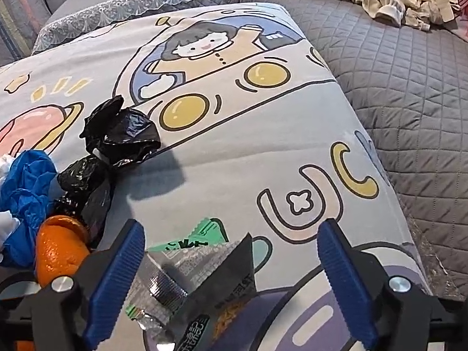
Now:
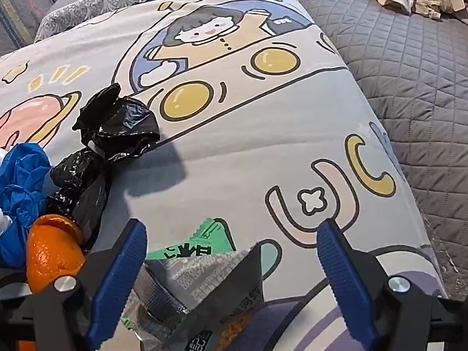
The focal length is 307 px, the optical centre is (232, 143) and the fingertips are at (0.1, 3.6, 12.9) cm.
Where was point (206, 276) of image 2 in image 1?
[204, 263]
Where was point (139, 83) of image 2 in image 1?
[139, 95]
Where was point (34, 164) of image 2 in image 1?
[41, 169]
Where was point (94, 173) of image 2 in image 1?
[99, 177]
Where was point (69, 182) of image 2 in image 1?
[76, 186]
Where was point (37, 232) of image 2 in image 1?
[46, 231]
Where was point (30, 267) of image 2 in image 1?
[40, 263]
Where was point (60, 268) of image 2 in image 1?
[69, 264]
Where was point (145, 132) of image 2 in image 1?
[147, 140]
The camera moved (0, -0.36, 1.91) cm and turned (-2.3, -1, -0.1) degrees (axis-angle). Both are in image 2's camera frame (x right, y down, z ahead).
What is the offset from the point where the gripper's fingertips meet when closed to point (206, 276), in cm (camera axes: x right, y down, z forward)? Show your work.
In image 1: (204, 263)
Lens distortion: too large to triangulate
Depth by eye ≈ 10.7 cm
Right of the camera ≈ -1.0 cm
Down from the camera ≈ 5.0 cm
Offset = (right, down, depth) - fingertips = (-1.0, 5.0, 10.7) - (0.1, 3.6, 12.9) = (-1.1, 1.4, -2.2) cm
Is that point where the fingertips would close? yes
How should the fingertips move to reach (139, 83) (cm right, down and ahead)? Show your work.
In image 1: (139, 95)
Lens distortion: small
Without the rotation = (139, 95) rotated by (2.3, 1, 0.1) degrees = (144, 82)
Disparity in x = 144 - 139 = 5 px, too small to triangulate
Depth by eye ≈ 29.0 cm
Right of the camera ≈ -9.2 cm
Down from the camera ≈ -6.0 cm
Offset = (right, down, depth) - fingertips = (-9.2, -6.0, 29.0) - (0.1, 3.6, 12.9) = (-9.3, -9.6, 16.1) cm
Is that point where the fingertips would close? no
